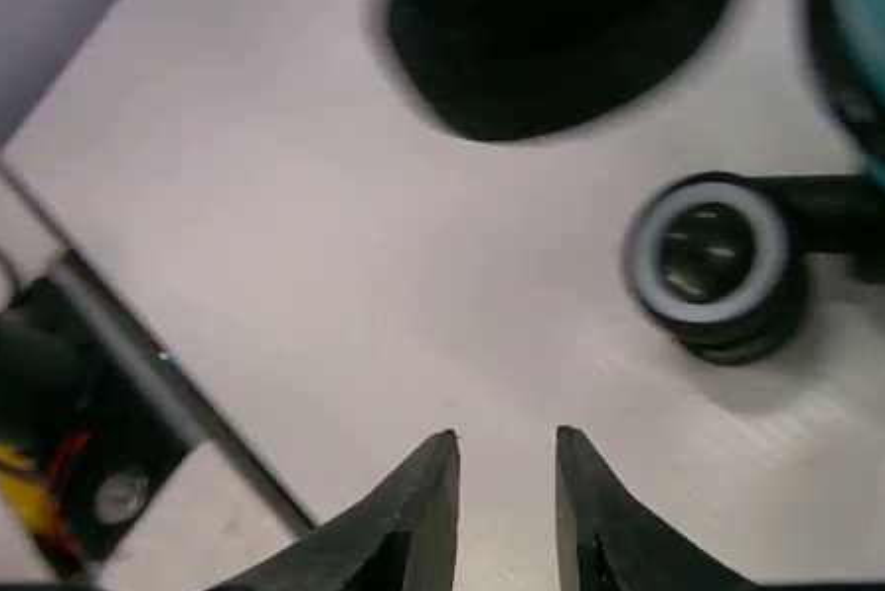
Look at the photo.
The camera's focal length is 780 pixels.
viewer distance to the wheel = 23.8 cm.
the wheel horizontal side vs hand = Right.
